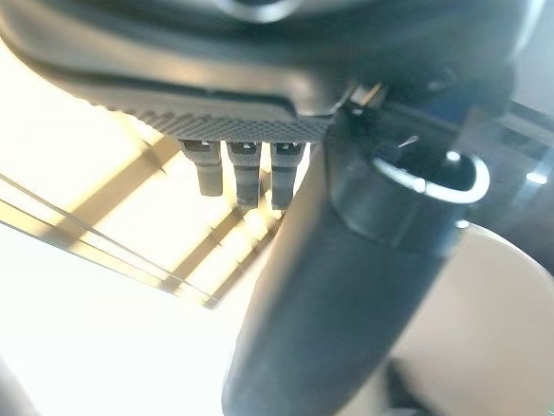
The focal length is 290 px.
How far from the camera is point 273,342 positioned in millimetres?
75

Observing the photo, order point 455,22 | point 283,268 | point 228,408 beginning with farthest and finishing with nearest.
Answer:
point 228,408 → point 283,268 → point 455,22

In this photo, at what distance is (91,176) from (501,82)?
0.782m

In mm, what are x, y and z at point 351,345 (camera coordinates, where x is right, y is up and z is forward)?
(18, -33, 68)

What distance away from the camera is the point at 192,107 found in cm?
6.5

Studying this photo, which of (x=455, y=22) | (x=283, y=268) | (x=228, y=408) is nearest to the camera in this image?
(x=455, y=22)

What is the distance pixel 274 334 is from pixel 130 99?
2.52 inches

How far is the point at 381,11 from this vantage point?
0.042 metres

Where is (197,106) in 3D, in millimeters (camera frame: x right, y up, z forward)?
(-17, 22, 65)

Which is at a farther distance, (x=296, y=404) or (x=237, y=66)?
(x=296, y=404)

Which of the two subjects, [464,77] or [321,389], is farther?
[321,389]

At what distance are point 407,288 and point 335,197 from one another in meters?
0.024

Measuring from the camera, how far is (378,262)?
0.058 metres

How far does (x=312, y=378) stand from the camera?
0.248ft

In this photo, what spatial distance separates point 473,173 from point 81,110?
28.42 inches

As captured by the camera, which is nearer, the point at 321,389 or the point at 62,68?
the point at 62,68

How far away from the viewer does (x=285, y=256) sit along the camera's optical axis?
0.227 feet

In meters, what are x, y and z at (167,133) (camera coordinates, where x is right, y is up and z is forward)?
(-0.030, 0.020, 0.081)

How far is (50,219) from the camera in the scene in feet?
2.105

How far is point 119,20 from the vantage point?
4.5 centimetres

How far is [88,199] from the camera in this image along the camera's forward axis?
695 mm

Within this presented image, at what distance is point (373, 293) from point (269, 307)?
2.7 cm

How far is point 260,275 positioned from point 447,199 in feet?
0.165
